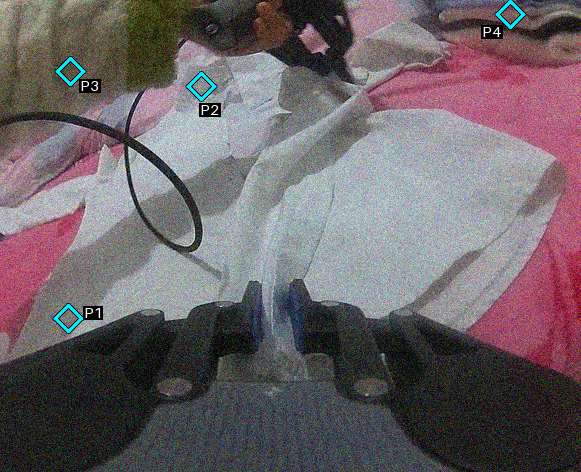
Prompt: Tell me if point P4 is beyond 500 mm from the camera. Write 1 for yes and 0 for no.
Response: 0

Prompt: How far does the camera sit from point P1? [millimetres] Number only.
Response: 234

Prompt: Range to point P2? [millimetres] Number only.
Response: 561

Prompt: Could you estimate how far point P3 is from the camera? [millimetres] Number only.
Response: 182

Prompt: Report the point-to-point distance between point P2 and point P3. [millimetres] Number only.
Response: 411

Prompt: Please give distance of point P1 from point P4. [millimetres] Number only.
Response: 567

